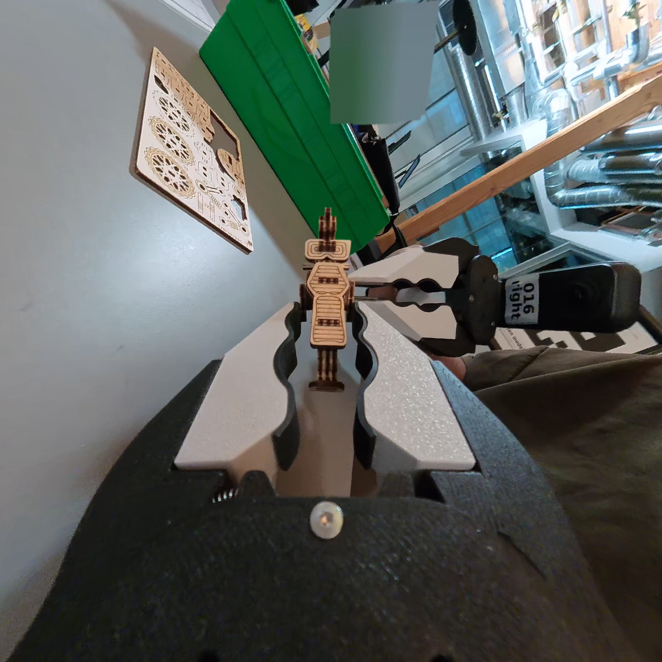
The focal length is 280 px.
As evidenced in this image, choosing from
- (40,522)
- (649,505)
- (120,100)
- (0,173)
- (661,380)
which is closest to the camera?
(40,522)

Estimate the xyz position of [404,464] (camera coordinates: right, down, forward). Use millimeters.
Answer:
(17, 31, 65)

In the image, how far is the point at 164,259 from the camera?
150 millimetres

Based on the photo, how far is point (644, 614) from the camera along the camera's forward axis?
0.165 meters

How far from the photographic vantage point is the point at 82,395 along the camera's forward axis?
0.096 meters

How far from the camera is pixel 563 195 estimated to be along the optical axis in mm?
3137

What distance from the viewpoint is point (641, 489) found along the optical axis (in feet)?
0.684

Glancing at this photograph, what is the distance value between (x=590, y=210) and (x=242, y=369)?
4.764 meters

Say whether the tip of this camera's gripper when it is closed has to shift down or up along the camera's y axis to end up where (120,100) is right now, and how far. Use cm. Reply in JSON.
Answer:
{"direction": "up", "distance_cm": 12.8}

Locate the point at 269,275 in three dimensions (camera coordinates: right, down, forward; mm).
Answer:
(-54, -49, 243)

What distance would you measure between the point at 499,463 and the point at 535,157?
3085 millimetres

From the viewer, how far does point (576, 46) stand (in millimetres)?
2995

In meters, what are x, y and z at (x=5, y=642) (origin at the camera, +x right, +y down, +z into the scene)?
(-0.076, 0.072, 0.065)

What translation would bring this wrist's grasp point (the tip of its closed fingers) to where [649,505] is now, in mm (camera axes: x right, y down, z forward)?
(229, 140, 47)

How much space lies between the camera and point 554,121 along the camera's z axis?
296.9 centimetres

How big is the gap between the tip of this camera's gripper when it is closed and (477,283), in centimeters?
13.6

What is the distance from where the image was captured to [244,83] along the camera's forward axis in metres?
0.316

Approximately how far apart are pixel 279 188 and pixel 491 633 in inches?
15.89

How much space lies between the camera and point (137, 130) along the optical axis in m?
0.174

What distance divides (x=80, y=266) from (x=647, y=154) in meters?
3.294

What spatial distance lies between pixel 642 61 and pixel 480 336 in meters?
3.275

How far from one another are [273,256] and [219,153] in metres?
0.101

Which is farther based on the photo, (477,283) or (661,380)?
(661,380)

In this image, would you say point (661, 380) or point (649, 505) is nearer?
point (649, 505)

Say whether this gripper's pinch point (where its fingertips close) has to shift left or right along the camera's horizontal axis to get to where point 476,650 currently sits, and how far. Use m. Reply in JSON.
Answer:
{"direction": "right", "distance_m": 0.020}

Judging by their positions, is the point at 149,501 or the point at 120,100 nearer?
the point at 149,501

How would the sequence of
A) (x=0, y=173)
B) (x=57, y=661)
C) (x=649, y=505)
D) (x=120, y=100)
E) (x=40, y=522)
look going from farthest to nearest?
(x=649, y=505) → (x=120, y=100) → (x=0, y=173) → (x=40, y=522) → (x=57, y=661)
